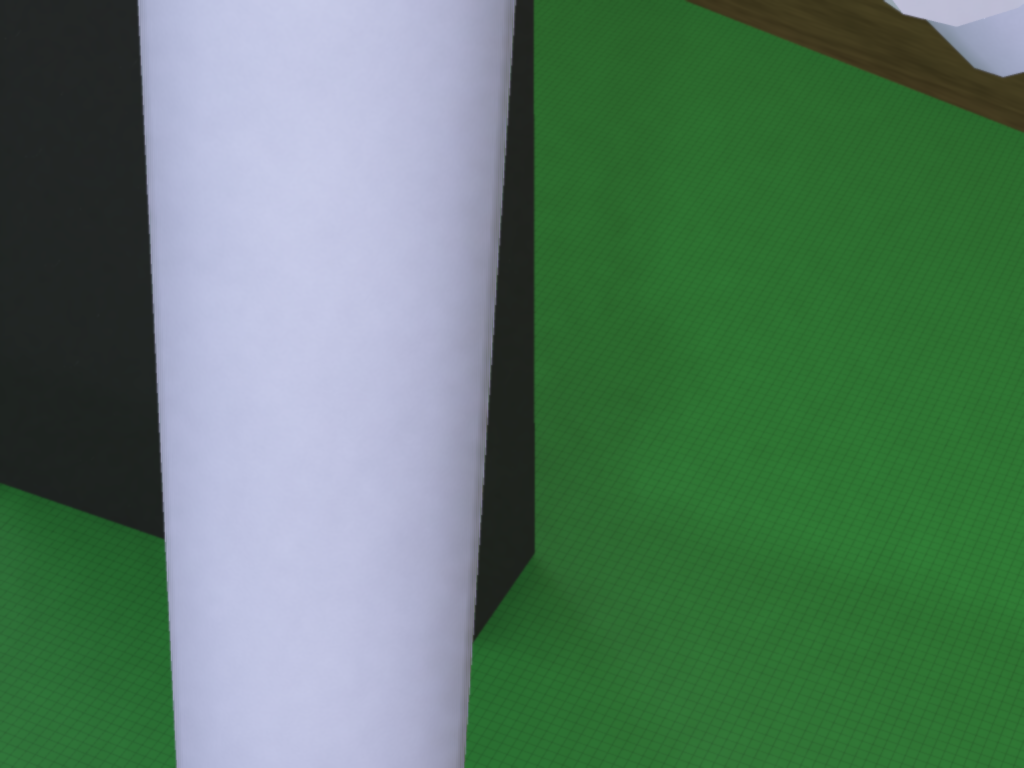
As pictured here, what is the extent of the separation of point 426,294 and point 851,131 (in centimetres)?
276.8

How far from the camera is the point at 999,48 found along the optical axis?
20.09 inches

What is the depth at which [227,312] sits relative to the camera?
354 millimetres

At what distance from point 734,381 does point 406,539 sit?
2224 millimetres

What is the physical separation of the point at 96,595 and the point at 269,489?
78.06 inches

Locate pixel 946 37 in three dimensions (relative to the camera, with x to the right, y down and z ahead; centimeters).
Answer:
(11.0, -8.8, 52.5)

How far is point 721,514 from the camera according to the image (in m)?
2.40

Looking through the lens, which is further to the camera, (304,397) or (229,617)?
(229,617)

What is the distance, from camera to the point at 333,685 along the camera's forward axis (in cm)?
40.1

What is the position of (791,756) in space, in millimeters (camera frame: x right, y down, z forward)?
(283, 378, 2108)

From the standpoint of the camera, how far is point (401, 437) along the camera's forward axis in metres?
0.37

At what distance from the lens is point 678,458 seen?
8.118 feet

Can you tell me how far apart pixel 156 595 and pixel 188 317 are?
6.501 ft

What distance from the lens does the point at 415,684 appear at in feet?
1.34

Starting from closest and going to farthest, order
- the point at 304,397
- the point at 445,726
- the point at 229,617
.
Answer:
the point at 304,397 → the point at 229,617 → the point at 445,726

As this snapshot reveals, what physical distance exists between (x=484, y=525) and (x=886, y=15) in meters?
1.31

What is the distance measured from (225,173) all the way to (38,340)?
6.489 ft

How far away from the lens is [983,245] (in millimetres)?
2818

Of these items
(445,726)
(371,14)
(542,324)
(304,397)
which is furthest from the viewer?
(542,324)

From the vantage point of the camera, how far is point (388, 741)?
0.41 metres

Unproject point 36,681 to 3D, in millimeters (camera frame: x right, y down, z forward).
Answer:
(-503, 314, 2198)

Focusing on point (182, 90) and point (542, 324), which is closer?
point (182, 90)

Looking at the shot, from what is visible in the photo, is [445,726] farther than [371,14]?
Yes
